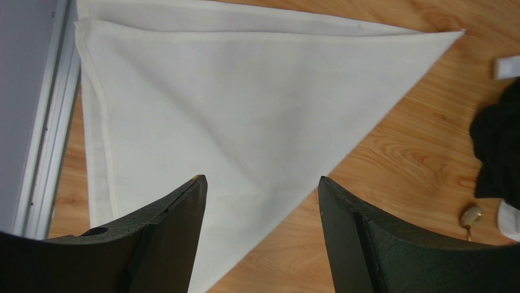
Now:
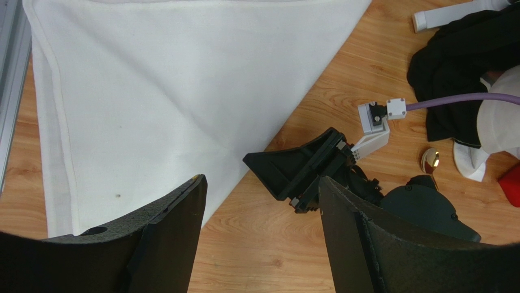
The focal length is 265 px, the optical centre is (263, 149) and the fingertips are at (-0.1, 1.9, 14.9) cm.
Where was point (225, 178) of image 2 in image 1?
[263, 221]
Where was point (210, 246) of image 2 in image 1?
[238, 280]
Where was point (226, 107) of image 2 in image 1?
[272, 151]
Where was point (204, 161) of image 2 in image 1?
[243, 204]
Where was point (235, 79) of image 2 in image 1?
[285, 123]
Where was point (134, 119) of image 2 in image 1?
[178, 159]
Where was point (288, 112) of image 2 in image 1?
[337, 159]
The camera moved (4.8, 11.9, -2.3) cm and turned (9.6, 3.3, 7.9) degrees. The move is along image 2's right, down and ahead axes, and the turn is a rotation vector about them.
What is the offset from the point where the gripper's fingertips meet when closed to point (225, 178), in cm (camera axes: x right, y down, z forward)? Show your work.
In image 1: (263, 221)
Lens distortion: small
Corrected for the turn = (263, 221) rotated by (-9.6, -3.3, -7.9) degrees = (261, 272)
Disparity in y = 272 - 178 = 94 px
Pixels from centre = 272 - 149 = 123 px
Depth = (focal length * move down - pixels from centre * move ahead) / disparity = (265 * 11.9 - 123 * (-2.3)) / 94 = (3153.5 - (-282.9)) / 94 = 3436.4 / 94 = 36.6 cm
Right of the camera = (x - centre x) * depth / focal length = (225 - 263) * 36.6 / 265 = -5.2 cm
Down from the camera = (y - centre y) * depth / focal length = (178 - 149) * 36.6 / 265 = 4.0 cm
Offset = (right, down, depth) - fingertips = (-5.2, 4.0, 36.6) - (-0.1, 1.9, 14.9) = (-5.1, 2.1, 21.7) cm
Is that point where the fingertips would close? no
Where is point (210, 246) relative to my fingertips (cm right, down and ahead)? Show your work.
In image 1: (238, 280)
Lens distortion: small
Corrected for the turn = (238, 280) rotated by (-9.6, -3.3, -7.9) degrees = (243, 345)
Disparity in y = 345 - 246 = 99 px
Pixels from centre = 345 - 149 = 196 px
Depth = (focal length * move down - pixels from centre * move ahead) / disparity = (265 * 11.9 - 196 * (-2.3)) / 99 = (3153.5 - (-450.8)) / 99 = 3604.3 / 99 = 36.4 cm
Right of the camera ~ -7.3 cm
Down from the camera ~ 13.5 cm
Offset = (right, down, depth) - fingertips = (-7.3, 13.5, 36.4) - (-0.1, 1.9, 14.9) = (-7.2, 11.6, 21.5) cm
Is that point where the fingertips would close? no
